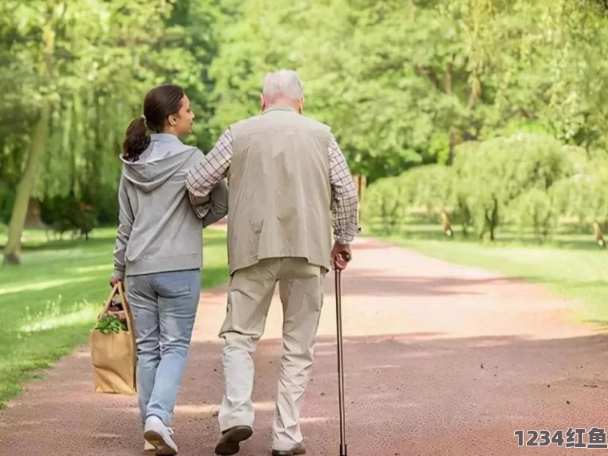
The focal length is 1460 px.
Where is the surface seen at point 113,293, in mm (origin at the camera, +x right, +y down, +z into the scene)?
(-938, 325, 7178)

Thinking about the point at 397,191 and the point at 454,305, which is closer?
the point at 454,305

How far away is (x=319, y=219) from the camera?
6895 millimetres

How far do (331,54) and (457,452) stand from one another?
34.4 metres

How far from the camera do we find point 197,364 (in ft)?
36.1

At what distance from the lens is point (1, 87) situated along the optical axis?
2802cm

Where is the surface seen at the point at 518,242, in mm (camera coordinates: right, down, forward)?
(5219, 353, 35383)

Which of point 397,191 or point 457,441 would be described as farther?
point 397,191

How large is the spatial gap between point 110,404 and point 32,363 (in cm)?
266

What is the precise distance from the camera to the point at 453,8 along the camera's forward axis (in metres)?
17.0

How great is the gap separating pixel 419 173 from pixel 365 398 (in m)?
28.7

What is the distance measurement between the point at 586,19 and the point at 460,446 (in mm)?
11114

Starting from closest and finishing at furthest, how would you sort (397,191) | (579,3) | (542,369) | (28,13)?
1. (542,369)
2. (579,3)
3. (28,13)
4. (397,191)

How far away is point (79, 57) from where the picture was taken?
2946 centimetres

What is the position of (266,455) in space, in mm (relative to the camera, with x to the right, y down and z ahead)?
(-179, 1086, 6949)

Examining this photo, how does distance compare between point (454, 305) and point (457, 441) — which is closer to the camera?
point (457, 441)

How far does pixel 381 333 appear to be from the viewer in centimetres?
1367

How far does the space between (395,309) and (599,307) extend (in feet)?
8.17

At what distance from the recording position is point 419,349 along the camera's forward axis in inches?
476

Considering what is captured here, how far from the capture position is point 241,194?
6.85m

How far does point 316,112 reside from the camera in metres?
44.5

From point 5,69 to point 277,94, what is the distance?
2227 centimetres

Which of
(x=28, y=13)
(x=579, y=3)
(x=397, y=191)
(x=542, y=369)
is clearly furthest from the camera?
(x=397, y=191)
